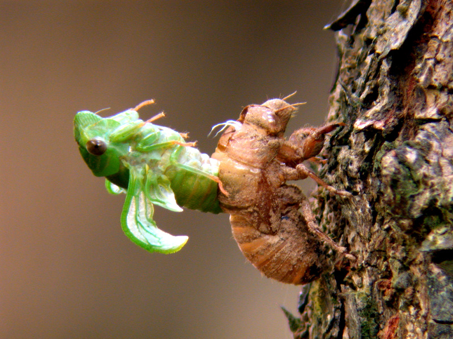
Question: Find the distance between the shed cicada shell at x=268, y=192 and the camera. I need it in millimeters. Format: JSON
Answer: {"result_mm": 78}

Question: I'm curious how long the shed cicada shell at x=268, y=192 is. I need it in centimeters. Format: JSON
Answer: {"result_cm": 2.8}

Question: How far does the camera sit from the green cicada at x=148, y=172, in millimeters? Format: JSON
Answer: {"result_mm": 77}

